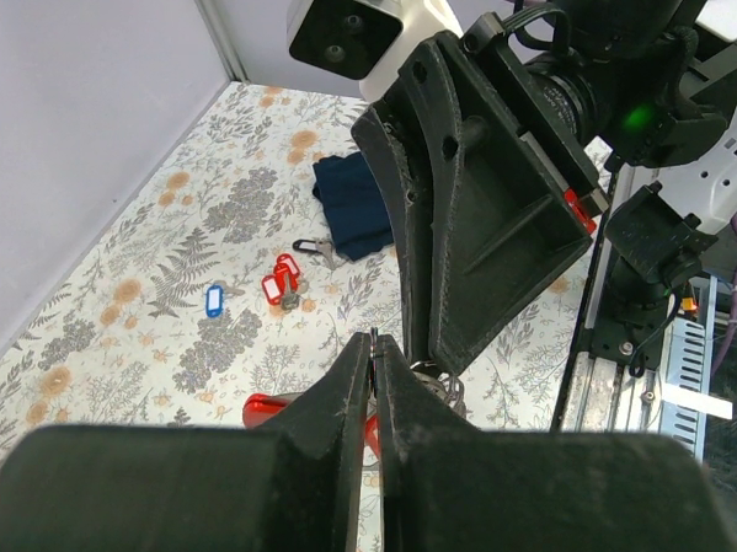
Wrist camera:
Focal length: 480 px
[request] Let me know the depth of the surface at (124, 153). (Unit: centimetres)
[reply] Approximately 79.6 centimetres
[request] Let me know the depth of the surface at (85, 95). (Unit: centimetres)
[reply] Approximately 71.3 centimetres
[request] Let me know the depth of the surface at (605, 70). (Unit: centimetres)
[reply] Approximately 22.2 centimetres
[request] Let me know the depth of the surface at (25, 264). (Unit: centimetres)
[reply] Approximately 68.9 centimetres
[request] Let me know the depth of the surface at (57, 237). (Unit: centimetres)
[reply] Approximately 72.4 centimetres
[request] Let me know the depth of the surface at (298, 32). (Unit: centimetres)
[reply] Approximately 20.7 centimetres
